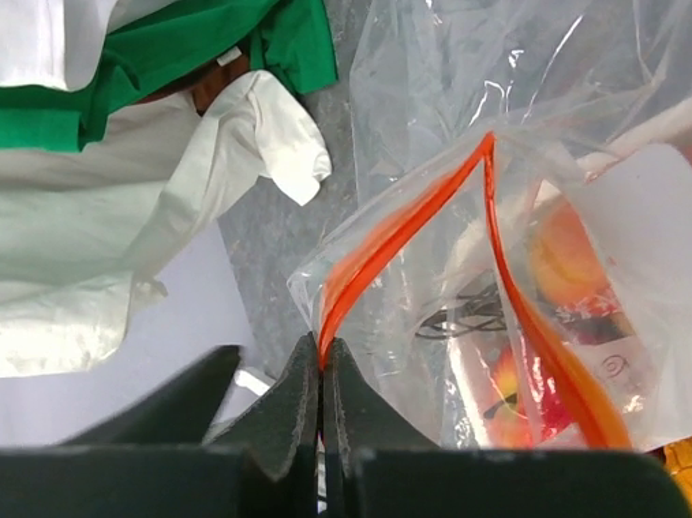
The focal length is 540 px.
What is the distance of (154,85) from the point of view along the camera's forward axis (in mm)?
450

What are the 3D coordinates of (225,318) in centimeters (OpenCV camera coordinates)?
(-20.7, 10.2, 91.2)

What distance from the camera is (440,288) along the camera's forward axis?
0.976 feet

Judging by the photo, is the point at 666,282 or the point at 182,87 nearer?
the point at 666,282

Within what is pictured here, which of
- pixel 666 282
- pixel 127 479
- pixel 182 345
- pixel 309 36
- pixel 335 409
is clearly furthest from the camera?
pixel 182 345

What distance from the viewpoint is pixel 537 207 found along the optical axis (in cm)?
23.7

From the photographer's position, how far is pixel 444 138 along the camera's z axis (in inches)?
15.18

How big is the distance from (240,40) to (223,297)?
48.3 cm

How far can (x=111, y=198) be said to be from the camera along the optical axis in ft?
1.66

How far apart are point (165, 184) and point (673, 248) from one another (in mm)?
462

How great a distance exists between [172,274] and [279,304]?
242mm

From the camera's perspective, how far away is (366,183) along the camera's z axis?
19.30 inches

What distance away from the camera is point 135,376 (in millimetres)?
840

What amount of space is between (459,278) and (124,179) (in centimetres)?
41.3

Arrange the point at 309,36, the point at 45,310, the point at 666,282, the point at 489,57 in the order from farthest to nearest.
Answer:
the point at 309,36 → the point at 45,310 → the point at 489,57 → the point at 666,282

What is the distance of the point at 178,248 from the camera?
0.50 m

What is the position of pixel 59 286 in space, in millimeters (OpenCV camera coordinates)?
(-217, 21, 395)

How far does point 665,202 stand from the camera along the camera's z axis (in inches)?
7.09

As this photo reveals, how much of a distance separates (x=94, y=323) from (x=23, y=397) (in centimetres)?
50.5

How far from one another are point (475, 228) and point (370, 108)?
0.719 feet

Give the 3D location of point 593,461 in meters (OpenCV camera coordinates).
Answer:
(0.015, 0.013, 0.033)

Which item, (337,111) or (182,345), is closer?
(337,111)

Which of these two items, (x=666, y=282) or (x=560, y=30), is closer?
(x=666, y=282)
